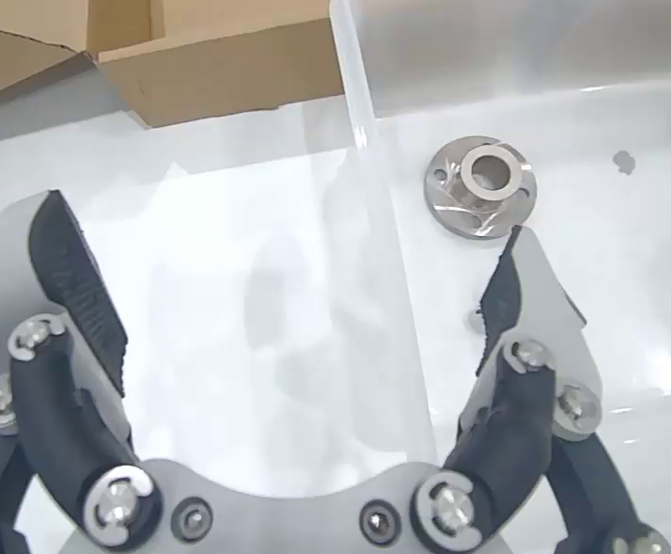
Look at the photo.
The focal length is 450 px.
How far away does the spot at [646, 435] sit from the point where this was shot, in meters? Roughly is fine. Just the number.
0.23
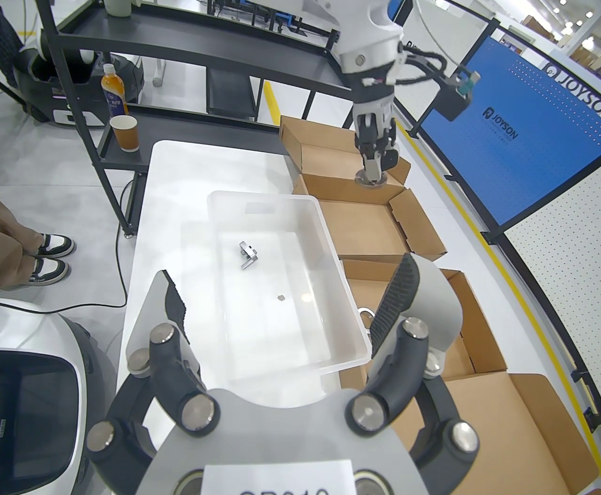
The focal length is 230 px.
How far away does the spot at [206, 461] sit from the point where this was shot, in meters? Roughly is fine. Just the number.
0.05
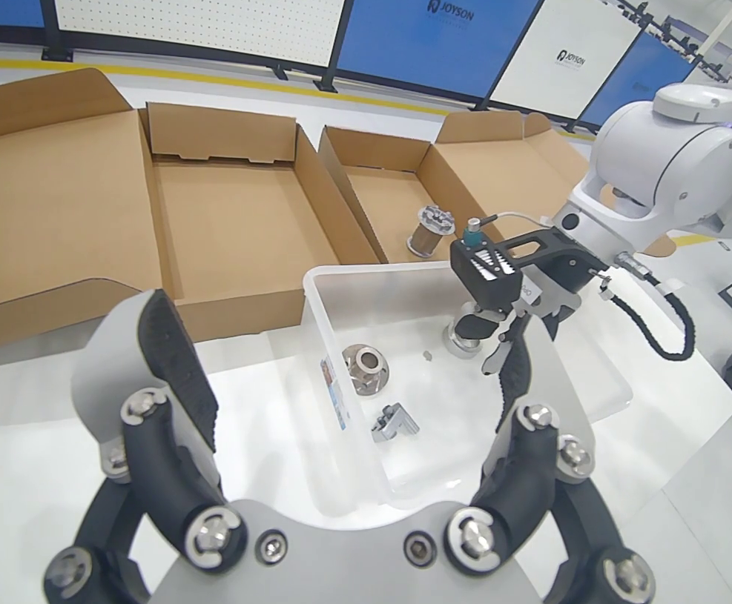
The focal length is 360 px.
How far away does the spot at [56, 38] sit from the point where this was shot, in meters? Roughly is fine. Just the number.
1.38
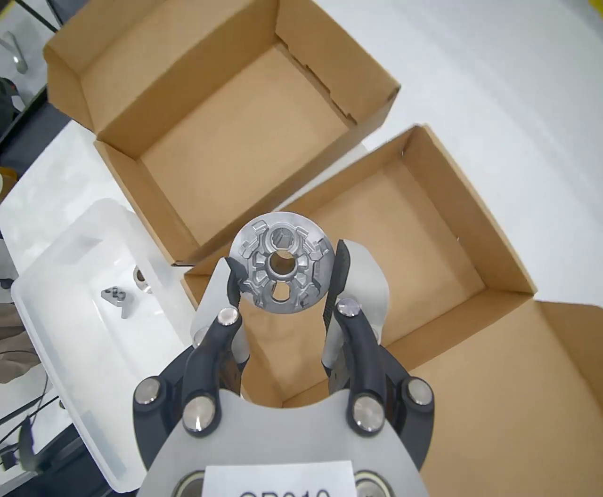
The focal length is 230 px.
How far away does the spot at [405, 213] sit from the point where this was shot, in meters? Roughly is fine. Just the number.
0.28
